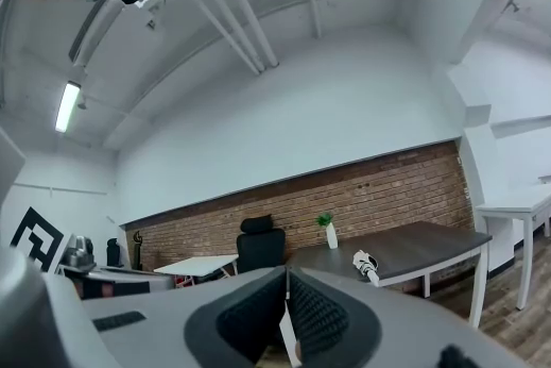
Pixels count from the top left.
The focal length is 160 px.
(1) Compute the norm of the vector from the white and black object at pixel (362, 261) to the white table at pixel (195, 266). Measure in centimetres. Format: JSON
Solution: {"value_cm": 156.8}
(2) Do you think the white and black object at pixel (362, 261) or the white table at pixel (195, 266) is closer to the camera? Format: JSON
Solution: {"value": "white and black object"}
